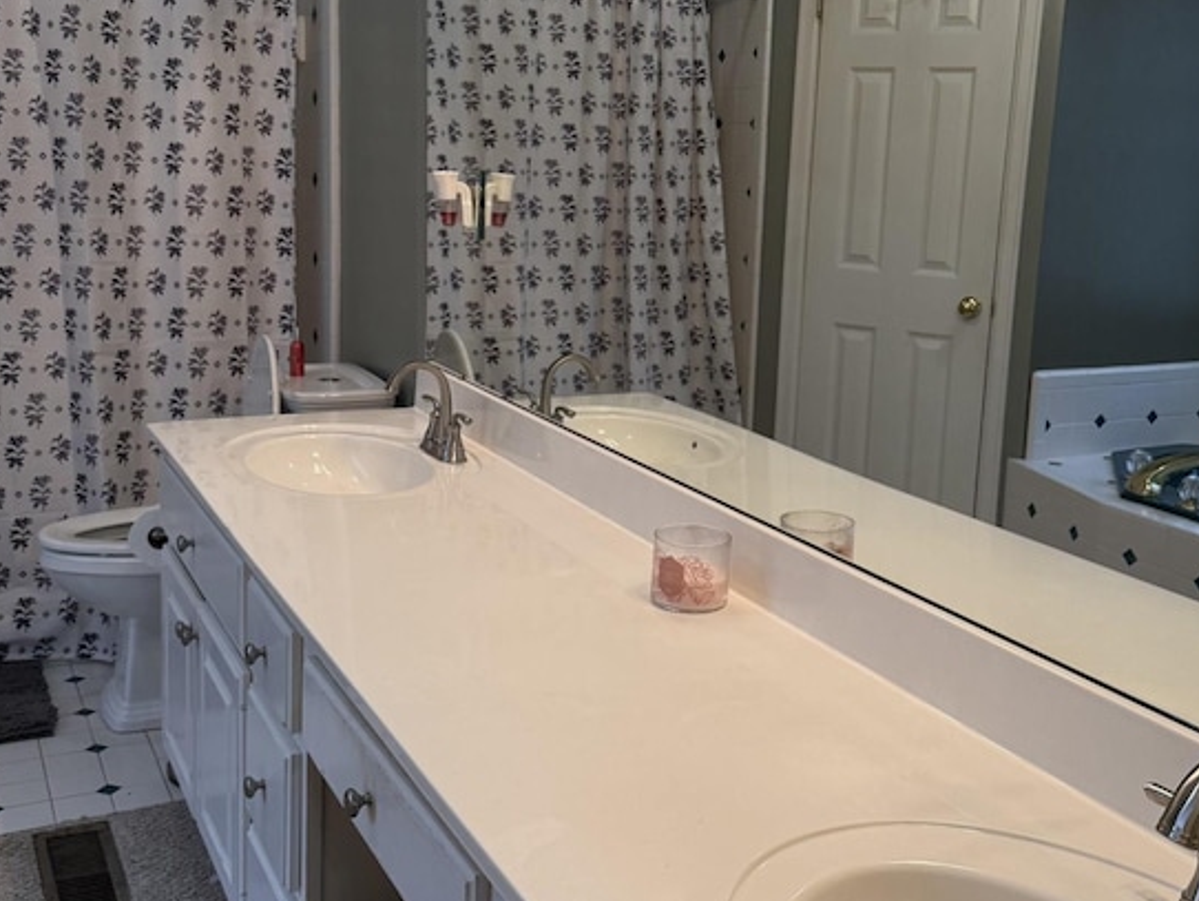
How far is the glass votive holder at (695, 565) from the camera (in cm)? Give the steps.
Endpoints: (690, 525), (690, 614)
Actual size ~ 11.2 cm
Apparent size = 614 - 525 = 89 px
Focal length ~ 1280 px
Depth = focal length * actual size / apparent size = 1280 * 11.2 / 89 = 161.1 cm
